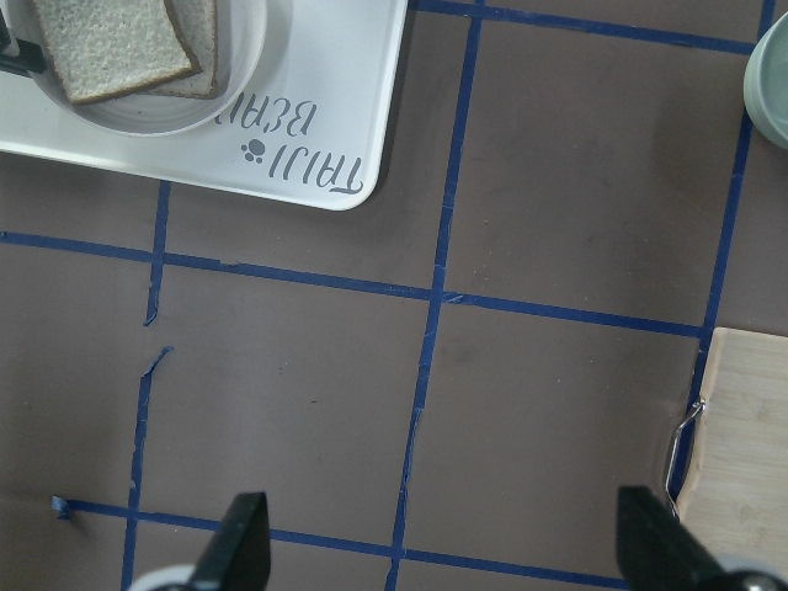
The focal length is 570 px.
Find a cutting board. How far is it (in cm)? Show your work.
Position in the image: (734, 495)
Endpoints: (733, 330), (733, 555)
Size in the image = 555 − 330 = 225 px
Actual size ≈ 20.2 cm
Depth = focal length × actual size / size in the image = 570 × 20.2 / 225 = 51.2 cm
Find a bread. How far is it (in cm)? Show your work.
Position in the image: (111, 48)
Endpoints: (51, 55), (171, 21)
Size in the image = √((171 − 51)² + (55 − 21)²) = 125 px
Actual size ≈ 10.3 cm
Depth = focal length × actual size / size in the image = 570 × 10.3 / 125 = 47.0 cm
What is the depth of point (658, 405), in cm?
50.3
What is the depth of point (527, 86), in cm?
47.7
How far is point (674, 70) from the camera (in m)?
0.473
